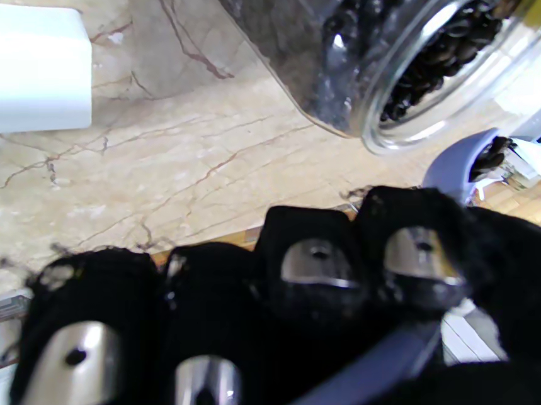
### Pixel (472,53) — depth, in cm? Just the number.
16.5

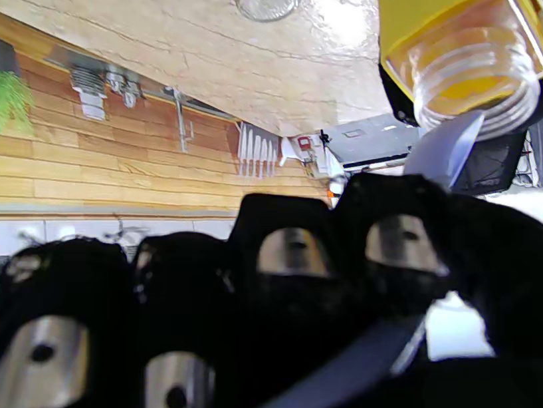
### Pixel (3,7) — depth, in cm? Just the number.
35.6

